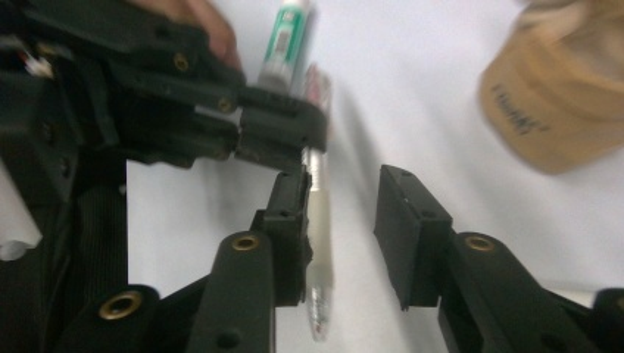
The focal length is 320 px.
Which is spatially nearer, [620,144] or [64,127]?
[64,127]

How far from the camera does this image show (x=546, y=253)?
171 millimetres

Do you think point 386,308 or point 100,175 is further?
point 100,175

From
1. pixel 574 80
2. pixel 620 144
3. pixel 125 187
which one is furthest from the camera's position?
pixel 125 187

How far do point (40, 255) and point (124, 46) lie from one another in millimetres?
199

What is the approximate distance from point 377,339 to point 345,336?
0.69 inches

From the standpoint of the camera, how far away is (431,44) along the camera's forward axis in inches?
9.74

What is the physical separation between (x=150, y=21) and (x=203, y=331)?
0.347 feet

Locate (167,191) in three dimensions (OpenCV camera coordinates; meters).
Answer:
(-0.109, 0.012, 0.242)

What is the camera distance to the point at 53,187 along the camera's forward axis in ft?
0.43

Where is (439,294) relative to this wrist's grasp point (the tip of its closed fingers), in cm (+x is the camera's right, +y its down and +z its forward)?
(2.3, 2.3, -3.3)

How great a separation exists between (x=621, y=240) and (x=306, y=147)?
0.17 meters

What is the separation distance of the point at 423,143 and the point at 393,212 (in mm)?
137

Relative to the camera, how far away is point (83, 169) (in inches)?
11.19

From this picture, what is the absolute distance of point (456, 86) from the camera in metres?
0.23

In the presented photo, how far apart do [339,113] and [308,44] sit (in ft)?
0.26

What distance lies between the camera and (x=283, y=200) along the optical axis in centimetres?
8.4

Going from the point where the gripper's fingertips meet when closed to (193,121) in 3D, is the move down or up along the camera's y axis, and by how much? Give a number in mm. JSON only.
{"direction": "up", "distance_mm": 34}

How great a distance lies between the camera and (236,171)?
0.24 metres

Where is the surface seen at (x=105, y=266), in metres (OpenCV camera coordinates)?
(-0.152, 0.067, 0.234)

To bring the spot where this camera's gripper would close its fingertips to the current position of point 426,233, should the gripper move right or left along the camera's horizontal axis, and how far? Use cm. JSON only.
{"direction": "right", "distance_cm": 1.8}

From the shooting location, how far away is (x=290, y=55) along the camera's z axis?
0.811 ft

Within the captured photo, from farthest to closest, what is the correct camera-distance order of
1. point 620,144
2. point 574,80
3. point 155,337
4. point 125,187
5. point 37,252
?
point 125,187, point 37,252, point 620,144, point 574,80, point 155,337

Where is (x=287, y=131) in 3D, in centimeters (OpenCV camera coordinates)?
(-1.0, -2.0, 14.1)

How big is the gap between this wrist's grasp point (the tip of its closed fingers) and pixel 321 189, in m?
0.008

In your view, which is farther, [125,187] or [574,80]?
[125,187]

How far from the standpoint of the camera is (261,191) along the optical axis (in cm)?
22.4
